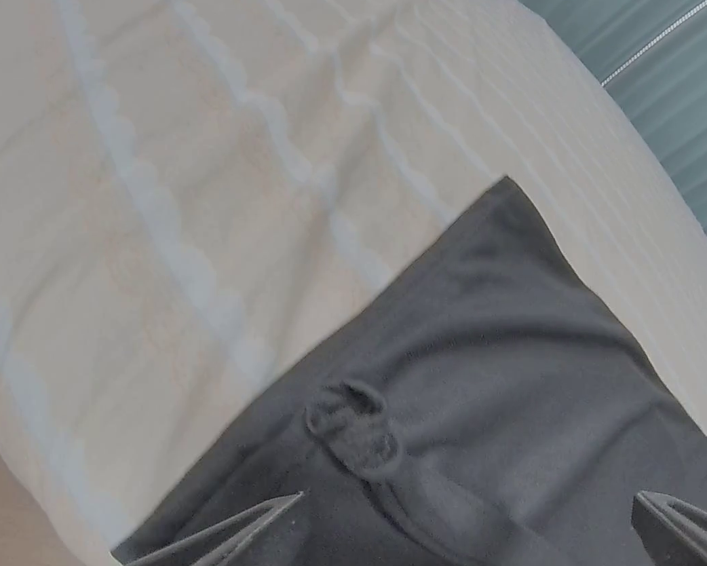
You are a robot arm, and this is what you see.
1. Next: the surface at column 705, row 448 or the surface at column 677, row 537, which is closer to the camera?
the surface at column 677, row 537
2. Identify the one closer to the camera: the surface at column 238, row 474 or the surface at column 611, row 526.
the surface at column 238, row 474
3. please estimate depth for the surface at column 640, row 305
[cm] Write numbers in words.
thirty centimetres
